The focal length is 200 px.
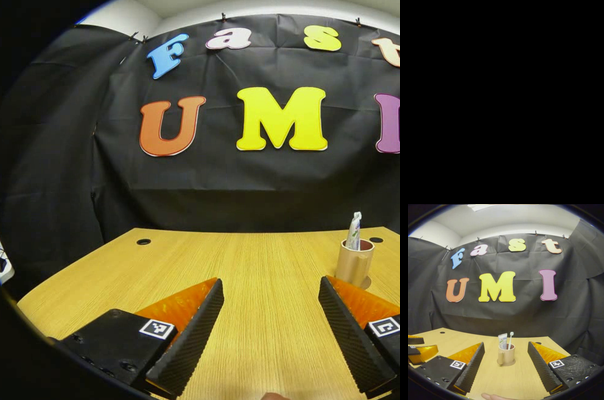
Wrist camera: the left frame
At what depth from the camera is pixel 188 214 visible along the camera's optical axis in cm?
73.4

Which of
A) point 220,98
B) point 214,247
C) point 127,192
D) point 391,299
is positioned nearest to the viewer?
point 391,299

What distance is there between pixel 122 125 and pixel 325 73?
906 mm

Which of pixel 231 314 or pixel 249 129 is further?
pixel 249 129

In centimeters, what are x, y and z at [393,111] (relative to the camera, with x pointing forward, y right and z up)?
(40.6, 71.8, 43.7)

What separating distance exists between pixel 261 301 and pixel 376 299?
0.27m

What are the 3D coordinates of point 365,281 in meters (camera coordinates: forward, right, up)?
(0.267, 0.330, -0.208)

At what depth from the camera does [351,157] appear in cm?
52.2

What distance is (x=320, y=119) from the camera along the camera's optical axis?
1.805ft

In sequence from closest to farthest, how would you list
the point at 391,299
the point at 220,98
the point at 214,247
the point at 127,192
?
1. the point at 391,299
2. the point at 214,247
3. the point at 220,98
4. the point at 127,192

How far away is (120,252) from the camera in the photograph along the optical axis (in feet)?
1.82

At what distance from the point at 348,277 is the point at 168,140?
29.80 inches

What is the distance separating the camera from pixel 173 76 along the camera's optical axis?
72.7 centimetres

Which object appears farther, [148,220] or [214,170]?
[148,220]

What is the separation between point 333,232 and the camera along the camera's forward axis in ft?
1.90

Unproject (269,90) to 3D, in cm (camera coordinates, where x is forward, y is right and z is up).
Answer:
(60.3, 22.4, 47.8)

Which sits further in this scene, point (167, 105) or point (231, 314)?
point (167, 105)

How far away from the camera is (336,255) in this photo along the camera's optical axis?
1.355ft

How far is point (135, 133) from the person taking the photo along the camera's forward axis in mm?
769

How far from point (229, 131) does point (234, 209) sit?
322mm

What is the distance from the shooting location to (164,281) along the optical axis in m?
0.40

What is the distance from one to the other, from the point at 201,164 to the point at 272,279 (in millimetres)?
494

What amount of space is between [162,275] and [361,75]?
1079 mm
